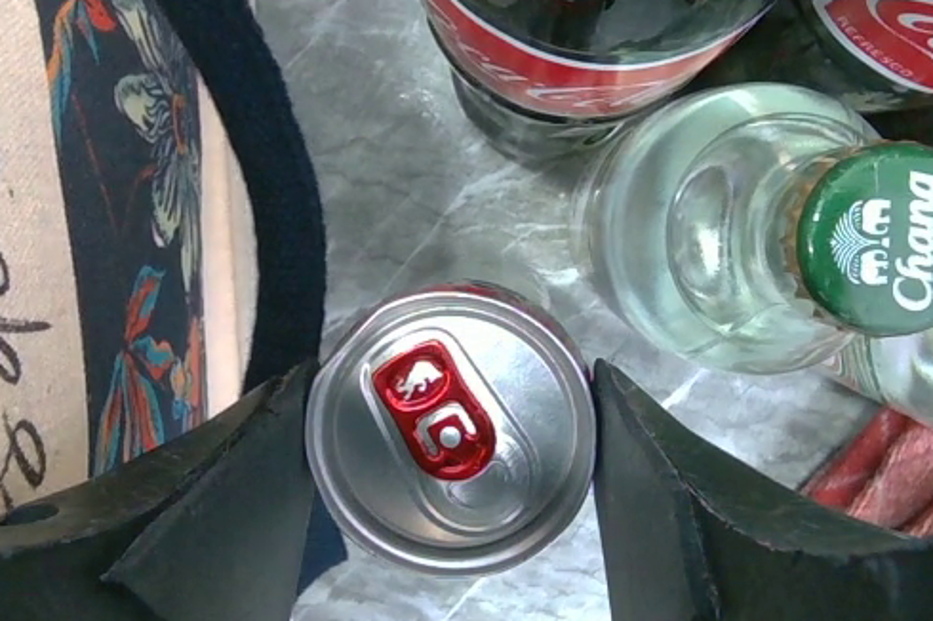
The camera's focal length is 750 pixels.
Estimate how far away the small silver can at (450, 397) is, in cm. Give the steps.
True span ≈ 5.1 cm
Opposite edges: (450, 284), (450, 574)
Span in the image = 574 − 284 = 290 px
Depth = focal length × true span / span in the image = 750 × 5.1 / 290 = 13.2 cm
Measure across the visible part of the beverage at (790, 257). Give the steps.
True span ≈ 5.8 cm
Opposite edges: (736, 87), (823, 359)
Span in the image = √((823 − 736)² + (359 − 87)²) = 286 px
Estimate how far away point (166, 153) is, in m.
0.18
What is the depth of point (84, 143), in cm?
12.8
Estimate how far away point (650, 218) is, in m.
0.15
